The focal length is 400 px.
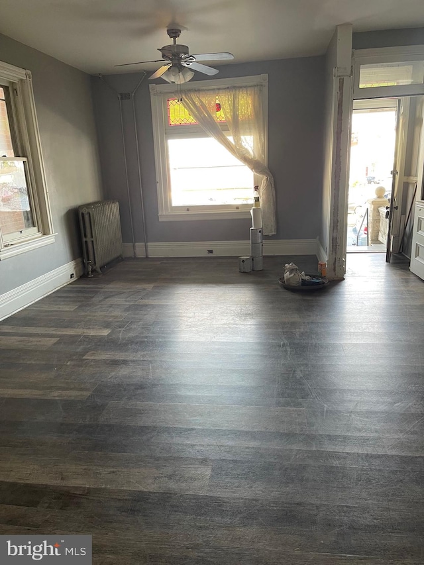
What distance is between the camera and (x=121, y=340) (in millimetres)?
3461

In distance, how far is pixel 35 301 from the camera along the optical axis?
456 centimetres

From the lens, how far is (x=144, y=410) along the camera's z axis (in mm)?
2436

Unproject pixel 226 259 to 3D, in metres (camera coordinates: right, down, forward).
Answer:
(0.23, -0.36, 6.18)

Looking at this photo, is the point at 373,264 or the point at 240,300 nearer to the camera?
the point at 240,300

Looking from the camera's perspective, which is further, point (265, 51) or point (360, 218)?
point (360, 218)

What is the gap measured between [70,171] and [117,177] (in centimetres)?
106

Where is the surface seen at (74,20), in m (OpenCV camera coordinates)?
(-1.30, -2.48, 3.80)

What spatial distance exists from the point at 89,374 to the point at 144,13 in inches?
128

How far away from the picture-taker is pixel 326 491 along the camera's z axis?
1.77m

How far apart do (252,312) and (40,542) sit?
2.69 metres

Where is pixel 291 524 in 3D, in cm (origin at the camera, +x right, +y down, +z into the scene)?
(32, 97, 162)

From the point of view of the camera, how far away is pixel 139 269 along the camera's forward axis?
5.82 metres

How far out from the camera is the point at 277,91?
570 cm

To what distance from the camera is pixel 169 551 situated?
153cm

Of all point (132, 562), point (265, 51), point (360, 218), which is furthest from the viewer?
point (360, 218)

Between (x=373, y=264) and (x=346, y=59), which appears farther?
(x=373, y=264)

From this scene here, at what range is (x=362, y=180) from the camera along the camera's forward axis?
10.2m

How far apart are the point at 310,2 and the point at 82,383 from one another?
3.75 metres

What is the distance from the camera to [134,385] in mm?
2723

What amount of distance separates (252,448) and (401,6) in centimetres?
421

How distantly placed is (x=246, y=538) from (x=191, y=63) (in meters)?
4.37

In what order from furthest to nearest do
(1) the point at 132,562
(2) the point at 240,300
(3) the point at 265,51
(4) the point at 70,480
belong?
(3) the point at 265,51 > (2) the point at 240,300 > (4) the point at 70,480 > (1) the point at 132,562
